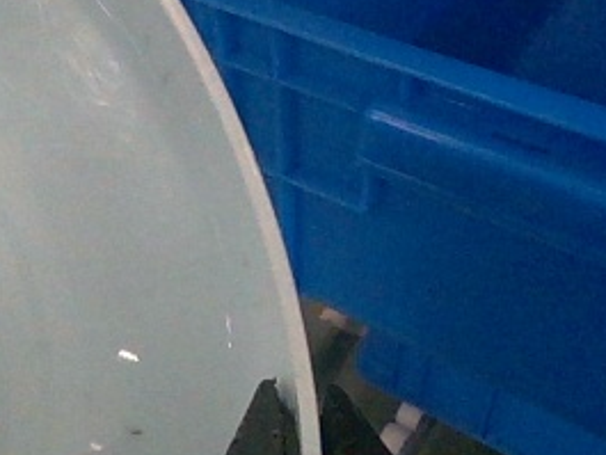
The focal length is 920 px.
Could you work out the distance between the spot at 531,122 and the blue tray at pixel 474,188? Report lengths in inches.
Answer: 1.3
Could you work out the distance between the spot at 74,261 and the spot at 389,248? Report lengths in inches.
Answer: 11.3
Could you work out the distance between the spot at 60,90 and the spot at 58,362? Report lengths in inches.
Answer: 1.3
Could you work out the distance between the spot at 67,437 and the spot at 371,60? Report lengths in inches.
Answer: 9.1
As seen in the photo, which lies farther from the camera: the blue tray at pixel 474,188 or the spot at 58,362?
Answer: blue tray at pixel 474,188
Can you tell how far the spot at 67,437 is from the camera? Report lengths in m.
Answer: 0.110
